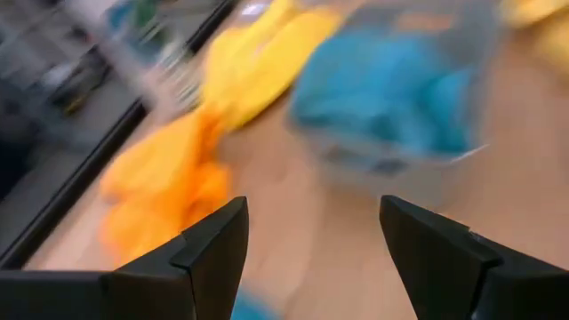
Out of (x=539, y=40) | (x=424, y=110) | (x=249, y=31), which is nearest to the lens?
(x=424, y=110)

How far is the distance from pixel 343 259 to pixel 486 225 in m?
0.113

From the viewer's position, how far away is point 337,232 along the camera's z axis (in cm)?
24.6

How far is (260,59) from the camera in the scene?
1.277 feet

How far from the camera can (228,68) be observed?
409 mm

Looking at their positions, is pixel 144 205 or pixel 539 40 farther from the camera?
pixel 539 40

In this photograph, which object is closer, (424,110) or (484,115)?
(424,110)

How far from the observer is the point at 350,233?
0.243 m

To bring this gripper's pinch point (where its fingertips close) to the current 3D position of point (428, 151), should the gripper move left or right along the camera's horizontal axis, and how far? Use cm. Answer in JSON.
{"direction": "right", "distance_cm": 8.6}

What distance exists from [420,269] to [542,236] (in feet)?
0.647

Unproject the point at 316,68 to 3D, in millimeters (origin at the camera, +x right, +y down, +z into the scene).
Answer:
(25, -79, 243)

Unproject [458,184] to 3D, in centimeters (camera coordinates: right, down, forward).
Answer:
(14.8, 1.9, 24.7)

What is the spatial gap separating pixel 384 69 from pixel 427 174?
9.9cm

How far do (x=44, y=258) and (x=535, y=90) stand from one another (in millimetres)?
538

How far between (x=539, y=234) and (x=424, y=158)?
0.352ft

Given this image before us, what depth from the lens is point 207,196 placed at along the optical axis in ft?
0.827

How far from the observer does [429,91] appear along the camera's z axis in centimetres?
21.4

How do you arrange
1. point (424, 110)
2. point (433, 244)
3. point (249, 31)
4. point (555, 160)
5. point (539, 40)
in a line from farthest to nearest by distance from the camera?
point (249, 31)
point (539, 40)
point (555, 160)
point (424, 110)
point (433, 244)

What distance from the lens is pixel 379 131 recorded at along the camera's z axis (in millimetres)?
199

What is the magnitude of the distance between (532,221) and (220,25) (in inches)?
21.76

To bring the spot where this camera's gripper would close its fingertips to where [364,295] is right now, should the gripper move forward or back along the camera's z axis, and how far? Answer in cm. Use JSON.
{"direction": "forward", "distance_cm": 10.2}

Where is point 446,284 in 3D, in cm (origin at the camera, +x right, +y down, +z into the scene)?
(3.9, 2.9, 6.9)

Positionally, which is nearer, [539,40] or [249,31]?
[539,40]

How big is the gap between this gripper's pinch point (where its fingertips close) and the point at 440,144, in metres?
0.136

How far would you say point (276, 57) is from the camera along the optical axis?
14.88 inches

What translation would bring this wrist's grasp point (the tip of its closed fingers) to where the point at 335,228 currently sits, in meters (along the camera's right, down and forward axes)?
(0.032, 0.037, 0.140)

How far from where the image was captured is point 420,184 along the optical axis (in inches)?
9.88
